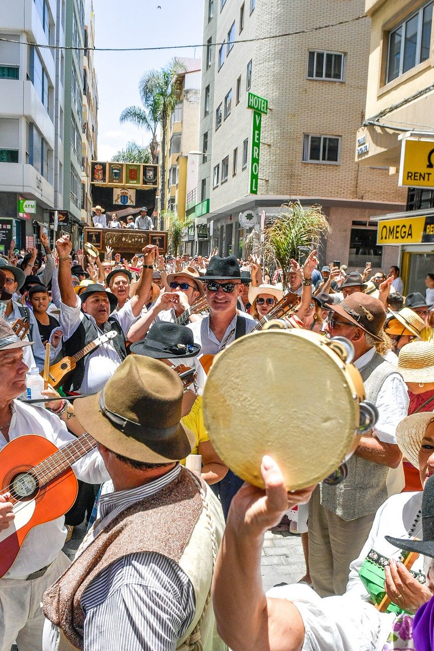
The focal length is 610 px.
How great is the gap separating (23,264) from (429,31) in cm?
1013

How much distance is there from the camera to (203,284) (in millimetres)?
8251

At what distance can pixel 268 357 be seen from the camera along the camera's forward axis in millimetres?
1159

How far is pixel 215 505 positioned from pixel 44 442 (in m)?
1.19

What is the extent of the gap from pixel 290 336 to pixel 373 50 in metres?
17.2

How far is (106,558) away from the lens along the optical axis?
1.72 m

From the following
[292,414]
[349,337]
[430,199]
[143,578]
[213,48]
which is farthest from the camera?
[213,48]

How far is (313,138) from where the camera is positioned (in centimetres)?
2415

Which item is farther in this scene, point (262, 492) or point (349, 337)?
point (349, 337)

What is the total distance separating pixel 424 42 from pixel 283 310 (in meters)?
10.4

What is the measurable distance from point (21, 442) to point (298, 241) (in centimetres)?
1300

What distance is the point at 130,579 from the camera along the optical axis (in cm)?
163

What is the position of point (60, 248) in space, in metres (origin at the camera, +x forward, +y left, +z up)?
(5.38, 1.37, 0.67)

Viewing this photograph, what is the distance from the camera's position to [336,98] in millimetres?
24194

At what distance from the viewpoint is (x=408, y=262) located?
56.3ft

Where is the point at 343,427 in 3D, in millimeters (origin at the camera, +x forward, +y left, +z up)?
(1102, -230, -186)

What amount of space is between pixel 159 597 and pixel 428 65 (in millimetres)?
13786

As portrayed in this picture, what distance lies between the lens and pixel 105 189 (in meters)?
33.6

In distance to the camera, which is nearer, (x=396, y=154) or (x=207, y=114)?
(x=396, y=154)

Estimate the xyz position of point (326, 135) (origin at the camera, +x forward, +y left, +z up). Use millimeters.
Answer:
(24127, -4251, 7339)

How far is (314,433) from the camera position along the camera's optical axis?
1.13 m

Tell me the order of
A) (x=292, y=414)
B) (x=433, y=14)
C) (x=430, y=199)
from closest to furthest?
(x=292, y=414) < (x=433, y=14) < (x=430, y=199)

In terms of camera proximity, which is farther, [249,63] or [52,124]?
[52,124]
